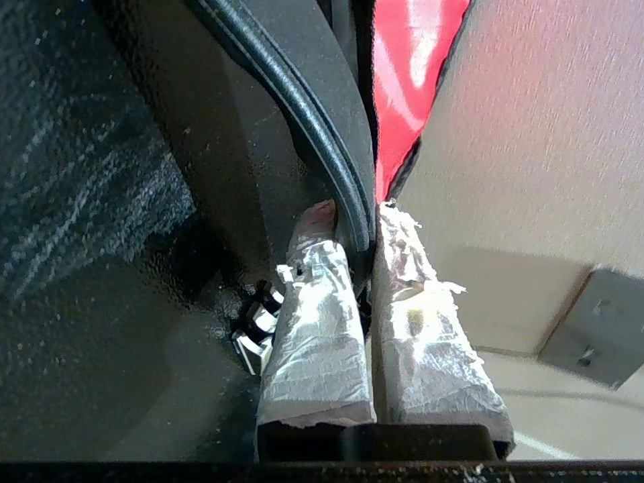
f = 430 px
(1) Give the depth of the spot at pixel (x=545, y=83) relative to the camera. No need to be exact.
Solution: 13 in
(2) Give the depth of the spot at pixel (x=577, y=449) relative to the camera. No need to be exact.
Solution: 25 in
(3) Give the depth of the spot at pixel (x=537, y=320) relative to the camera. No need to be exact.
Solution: 20 in
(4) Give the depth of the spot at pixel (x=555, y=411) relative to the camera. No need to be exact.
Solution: 24 in
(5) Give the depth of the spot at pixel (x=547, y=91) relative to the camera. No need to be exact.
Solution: 13 in
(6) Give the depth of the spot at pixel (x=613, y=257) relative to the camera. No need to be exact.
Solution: 16 in
